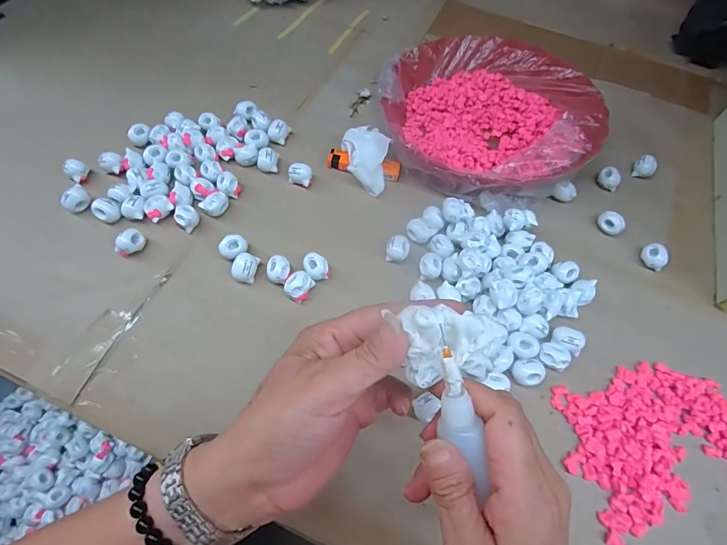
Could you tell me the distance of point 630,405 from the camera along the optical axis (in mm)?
323

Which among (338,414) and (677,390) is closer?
(338,414)

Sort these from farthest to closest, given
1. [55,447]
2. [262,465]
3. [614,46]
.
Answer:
[614,46]
[55,447]
[262,465]

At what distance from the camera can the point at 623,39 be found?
0.590 meters

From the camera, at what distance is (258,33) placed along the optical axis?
0.568m

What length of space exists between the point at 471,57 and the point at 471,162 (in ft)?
0.634

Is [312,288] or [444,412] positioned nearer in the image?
[444,412]

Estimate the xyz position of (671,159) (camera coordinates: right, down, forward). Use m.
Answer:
(0.378, -0.139, 0.485)

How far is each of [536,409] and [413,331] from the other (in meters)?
0.189

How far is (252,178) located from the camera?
1.409 ft

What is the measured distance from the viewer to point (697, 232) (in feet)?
1.413

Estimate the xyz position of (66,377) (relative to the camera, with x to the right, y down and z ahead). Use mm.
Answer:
(-242, 86, 321)

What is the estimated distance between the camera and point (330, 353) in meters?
0.215

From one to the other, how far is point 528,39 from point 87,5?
662mm

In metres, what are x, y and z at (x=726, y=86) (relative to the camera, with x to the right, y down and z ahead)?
(0.504, -0.259, 0.548)

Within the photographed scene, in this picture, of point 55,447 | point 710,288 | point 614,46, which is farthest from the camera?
point 614,46

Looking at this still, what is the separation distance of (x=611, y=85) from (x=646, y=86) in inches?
2.15

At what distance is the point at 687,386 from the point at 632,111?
374 millimetres

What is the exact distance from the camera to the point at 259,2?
60.0 cm

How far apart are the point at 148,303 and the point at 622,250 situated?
477 mm

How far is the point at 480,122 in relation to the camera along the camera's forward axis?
477mm

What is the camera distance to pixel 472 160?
0.412 meters

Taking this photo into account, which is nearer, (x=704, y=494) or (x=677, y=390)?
(x=704, y=494)
